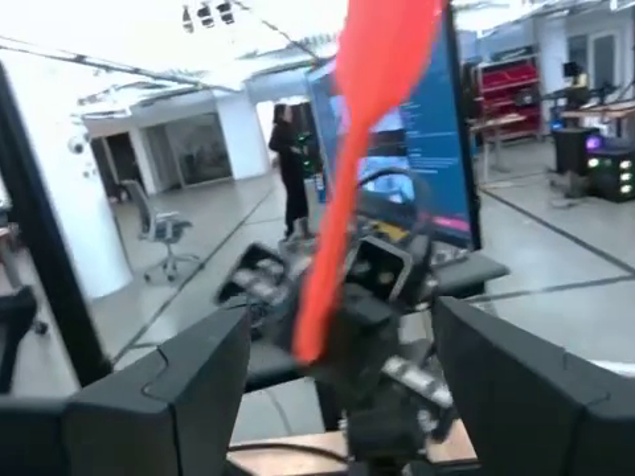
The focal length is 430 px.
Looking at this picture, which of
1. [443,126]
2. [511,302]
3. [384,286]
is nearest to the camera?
[384,286]

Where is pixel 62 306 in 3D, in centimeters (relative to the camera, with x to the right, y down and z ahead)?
(-31.5, 8.4, 51.6)

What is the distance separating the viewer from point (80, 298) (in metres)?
0.53

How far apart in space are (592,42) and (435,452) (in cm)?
613.3

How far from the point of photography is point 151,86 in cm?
511.4

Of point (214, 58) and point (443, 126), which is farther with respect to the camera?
point (214, 58)

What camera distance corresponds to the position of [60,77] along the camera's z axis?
3.76 m

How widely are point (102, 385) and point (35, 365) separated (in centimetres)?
381.7

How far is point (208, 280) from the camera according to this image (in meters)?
4.19

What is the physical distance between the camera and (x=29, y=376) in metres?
2.97

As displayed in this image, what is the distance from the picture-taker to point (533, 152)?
233.77 inches

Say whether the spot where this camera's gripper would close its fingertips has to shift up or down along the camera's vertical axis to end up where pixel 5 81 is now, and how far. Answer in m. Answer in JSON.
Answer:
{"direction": "up", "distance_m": 0.194}

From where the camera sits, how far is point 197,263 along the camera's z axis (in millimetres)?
4632

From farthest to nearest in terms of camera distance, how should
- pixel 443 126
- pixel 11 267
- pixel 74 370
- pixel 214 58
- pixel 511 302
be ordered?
pixel 214 58
pixel 11 267
pixel 511 302
pixel 443 126
pixel 74 370

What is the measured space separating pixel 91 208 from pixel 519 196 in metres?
4.62

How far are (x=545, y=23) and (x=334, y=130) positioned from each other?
5601mm

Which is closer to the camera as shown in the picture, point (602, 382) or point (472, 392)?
point (602, 382)

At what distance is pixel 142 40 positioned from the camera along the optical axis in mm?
4482

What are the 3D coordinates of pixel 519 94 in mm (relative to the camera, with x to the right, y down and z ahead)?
(2690, -1917, 5768)

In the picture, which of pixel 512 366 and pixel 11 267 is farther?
pixel 11 267

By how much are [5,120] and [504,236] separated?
13.251ft

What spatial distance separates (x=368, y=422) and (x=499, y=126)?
609.1cm

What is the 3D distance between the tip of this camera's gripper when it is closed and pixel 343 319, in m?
0.14

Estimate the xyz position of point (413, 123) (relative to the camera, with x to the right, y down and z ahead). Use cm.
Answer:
(17.9, -21.5, 80.8)

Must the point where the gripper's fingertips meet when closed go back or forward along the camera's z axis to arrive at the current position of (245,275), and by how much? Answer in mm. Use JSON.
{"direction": "forward", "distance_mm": 225}

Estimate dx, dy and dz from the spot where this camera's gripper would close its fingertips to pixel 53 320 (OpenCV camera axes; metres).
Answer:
(-0.336, 0.084, 0.410)

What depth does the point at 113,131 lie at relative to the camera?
204.27 inches
